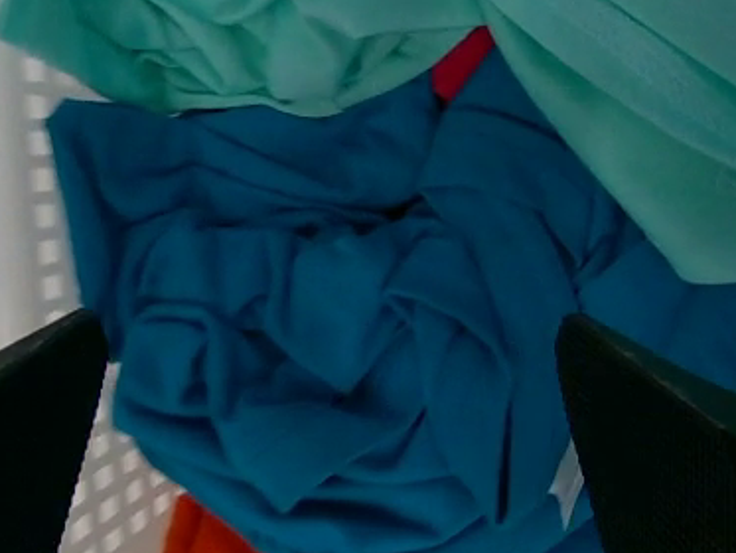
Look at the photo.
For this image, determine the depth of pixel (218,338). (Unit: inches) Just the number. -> 9.0
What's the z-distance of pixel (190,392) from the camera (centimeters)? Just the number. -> 23.0
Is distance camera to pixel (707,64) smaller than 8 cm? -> no
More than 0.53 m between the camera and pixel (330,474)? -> no
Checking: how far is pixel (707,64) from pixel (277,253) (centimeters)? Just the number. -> 13.0
